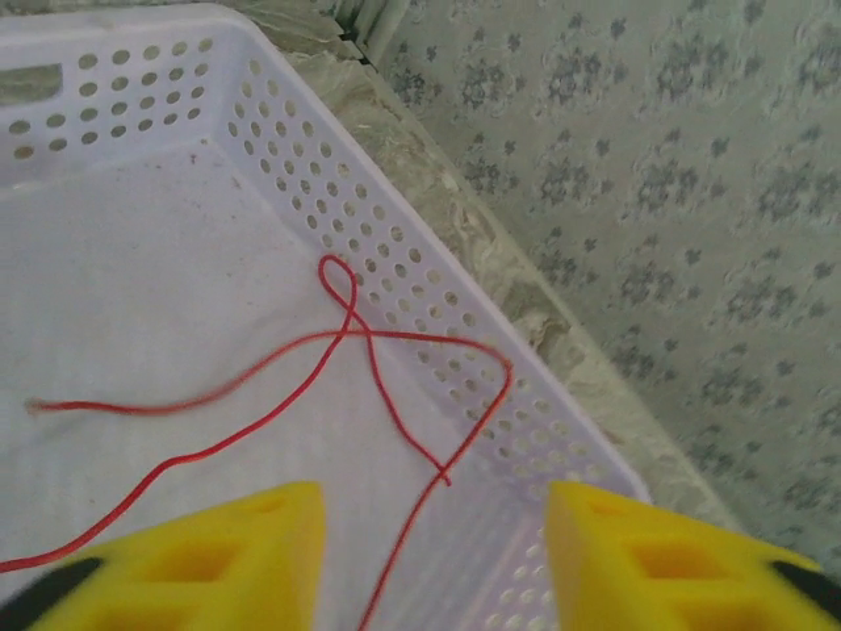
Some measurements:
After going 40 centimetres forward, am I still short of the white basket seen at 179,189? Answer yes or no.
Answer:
No.
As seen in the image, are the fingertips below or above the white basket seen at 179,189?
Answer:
Below.
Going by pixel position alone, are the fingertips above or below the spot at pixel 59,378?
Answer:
Below.
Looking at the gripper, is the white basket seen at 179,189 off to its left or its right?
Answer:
Left.
